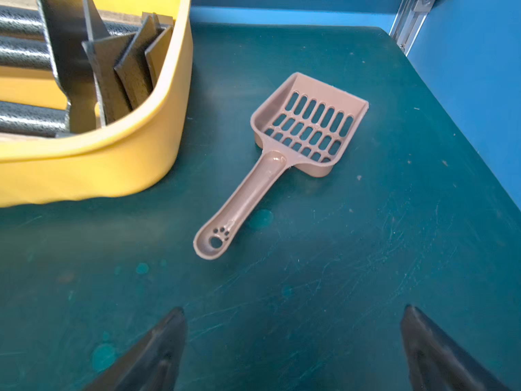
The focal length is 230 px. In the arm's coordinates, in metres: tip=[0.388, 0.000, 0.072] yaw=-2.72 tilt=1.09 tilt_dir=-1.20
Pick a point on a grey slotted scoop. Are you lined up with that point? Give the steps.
Grey slotted scoop: at (305, 121)
Spot straight below the gripper: (279, 346)
Gap right in the image ≈ 0.020 m
Gap up in the image ≈ 0.186 m
Image right, in the arm's axes = (cos(yaw), sin(yaw)) = (cos(-2.72), sin(-2.72)) = (-0.912, -0.409)
Image up, in the arm's axes = (-sin(yaw), cos(yaw)) = (0.409, -0.912)
Move = gap right × image right + gap up × image up = 0.020 × (-0.912, -0.409) + 0.186 × (0.409, -0.912) = (0.058, -0.178) m
New position = tip + move = (0.388, 0.000) + (0.058, -0.178) = (0.446, -0.178) m
Length of the move = √(0.058² + (-0.178)²) = 0.187 m
Lined up (within 0.02 m)? 0.187 ≥ 0.02, so no
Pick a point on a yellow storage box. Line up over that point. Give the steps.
Yellow storage box: at (109, 161)
Spot straight below the gripper: (279, 346)
Gap right in the image ≈ -0.109 m
Gap up in the image ≈ 0.082 m
Image right, in the arm's axes = (cos(yaw), sin(yaw)) = (cos(-2.72), sin(-2.72)) = (-0.912, -0.409)
Image up, in the arm's axes = (-sin(yaw), cos(yaw)) = (0.409, -0.912)
Move = gap right × image right + gap up × image up = -0.109 × (-0.912, -0.409) + 0.082 × (0.409, -0.912) = (0.133, -0.030) m
New position = tip + move = (0.388, 0.000) + (0.133, -0.030) = (0.521, -0.030) m
Length of the move = √(0.133² + (-0.030)²) = 0.136 m
Lined up to begin with (within 0.02 m)? 0.136 ≥ 0.02, so no
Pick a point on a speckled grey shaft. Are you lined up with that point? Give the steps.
Speckled grey shaft: at (37, 123)
Spot straight below the gripper: (279, 346)
Gap right in the image ≈ -0.184 m
Gap up in the image ≈ 0.123 m
Image right, in the arm's axes = (cos(yaw), sin(yaw)) = (cos(-2.72), sin(-2.72)) = (-0.912, -0.409)
Image up, in the arm's axes = (-sin(yaw), cos(yaw)) = (0.409, -0.912)
Move = gap right × image right + gap up × image up = -0.184 × (-0.912, -0.409) + 0.123 × (0.409, -0.912) = (0.218, -0.037) m
New position = tip + move = (0.388, 0.000) + (0.218, -0.037) = (0.606, -0.037) m
Length of the move = √(0.218² + (-0.037)²) = 0.221 m
Lined up (within 0.02 m)? 0.221 ≥ 0.02, so no
